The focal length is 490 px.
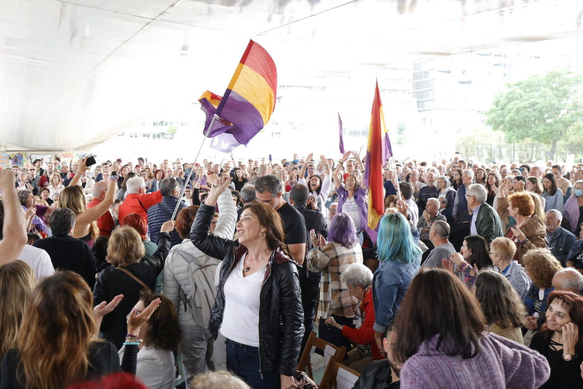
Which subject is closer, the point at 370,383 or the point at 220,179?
the point at 370,383

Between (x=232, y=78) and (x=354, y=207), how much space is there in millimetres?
2907

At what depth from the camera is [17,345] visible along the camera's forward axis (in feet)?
7.05

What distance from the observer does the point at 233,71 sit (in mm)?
11829

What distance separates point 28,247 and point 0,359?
49.1 inches

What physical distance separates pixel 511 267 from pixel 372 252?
91.1 inches

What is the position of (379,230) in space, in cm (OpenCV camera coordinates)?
(74, 30, 418)

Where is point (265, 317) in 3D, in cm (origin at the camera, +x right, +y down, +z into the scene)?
(-15, 72, 290)

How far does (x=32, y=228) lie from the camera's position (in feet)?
19.7

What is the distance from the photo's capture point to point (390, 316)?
3.75 metres

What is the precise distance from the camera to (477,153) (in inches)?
2227

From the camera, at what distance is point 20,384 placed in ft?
6.13

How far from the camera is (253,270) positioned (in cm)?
308

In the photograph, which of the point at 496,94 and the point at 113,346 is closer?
the point at 113,346

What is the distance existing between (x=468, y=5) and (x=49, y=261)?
17.7 feet

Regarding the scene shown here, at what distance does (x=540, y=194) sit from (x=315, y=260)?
17.0ft

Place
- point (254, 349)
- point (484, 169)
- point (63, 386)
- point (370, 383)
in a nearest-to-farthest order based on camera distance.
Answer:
1. point (63, 386)
2. point (370, 383)
3. point (254, 349)
4. point (484, 169)

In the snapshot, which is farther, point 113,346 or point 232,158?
point 232,158

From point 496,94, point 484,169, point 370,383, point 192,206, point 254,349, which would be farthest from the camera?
point 496,94

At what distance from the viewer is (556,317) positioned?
308 cm

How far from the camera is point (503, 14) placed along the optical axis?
20.8 feet

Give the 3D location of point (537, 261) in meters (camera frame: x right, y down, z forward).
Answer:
(1.96, 0.53, 3.94)

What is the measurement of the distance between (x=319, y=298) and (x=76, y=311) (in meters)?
3.06
